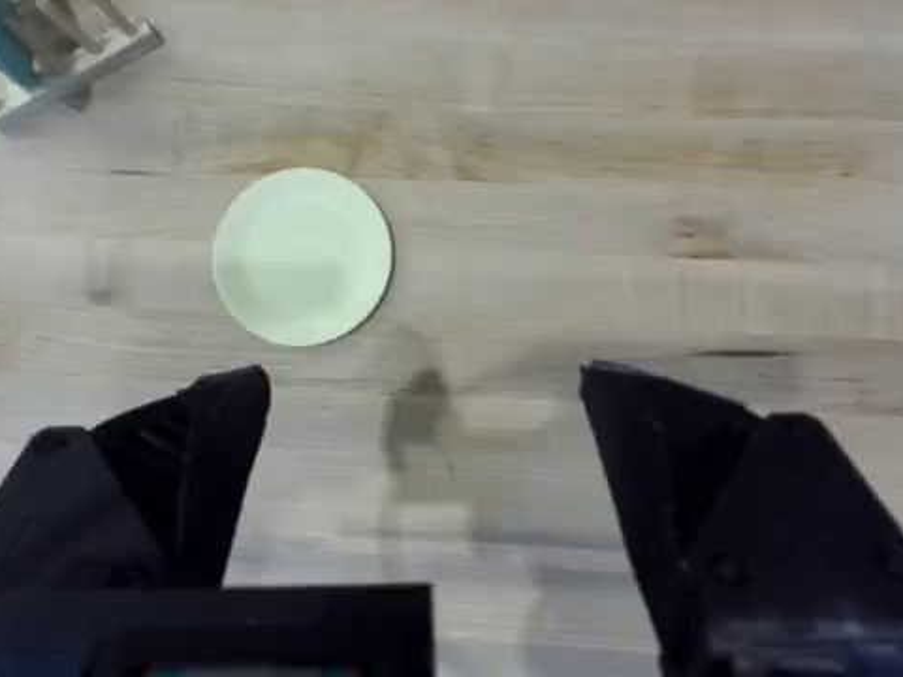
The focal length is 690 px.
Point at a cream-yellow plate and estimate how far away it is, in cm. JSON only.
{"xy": [301, 252], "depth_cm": 43.6}
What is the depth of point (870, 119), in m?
0.425
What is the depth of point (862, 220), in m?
0.419
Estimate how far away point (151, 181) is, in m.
0.454
